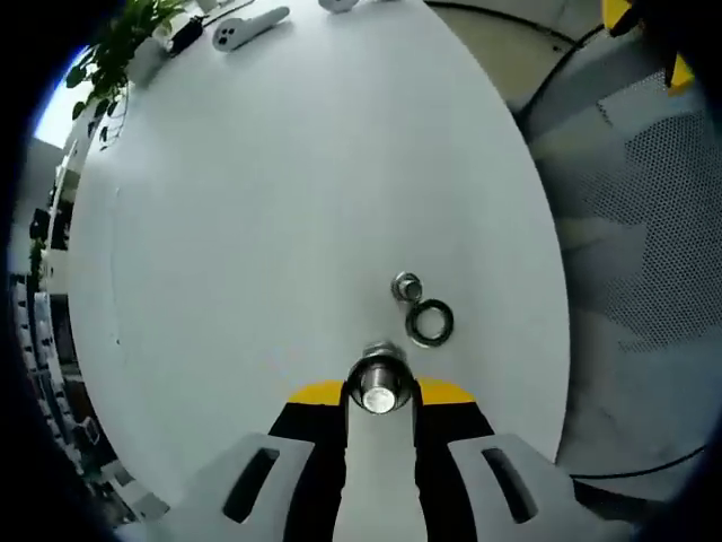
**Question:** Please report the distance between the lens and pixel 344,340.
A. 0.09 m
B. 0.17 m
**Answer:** B.

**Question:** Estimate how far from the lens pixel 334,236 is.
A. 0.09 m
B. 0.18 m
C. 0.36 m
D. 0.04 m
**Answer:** B.

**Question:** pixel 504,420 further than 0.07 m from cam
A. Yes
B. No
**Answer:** A.

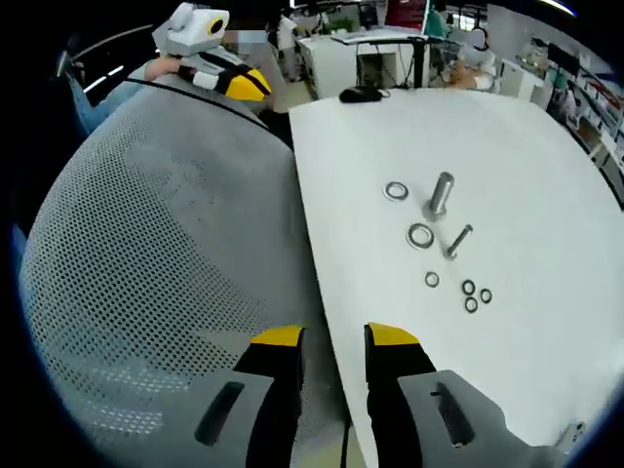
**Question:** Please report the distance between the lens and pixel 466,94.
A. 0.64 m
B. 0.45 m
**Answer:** B.

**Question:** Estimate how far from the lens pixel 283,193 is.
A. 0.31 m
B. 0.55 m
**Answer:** A.

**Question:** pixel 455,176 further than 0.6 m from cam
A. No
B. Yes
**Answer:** A.

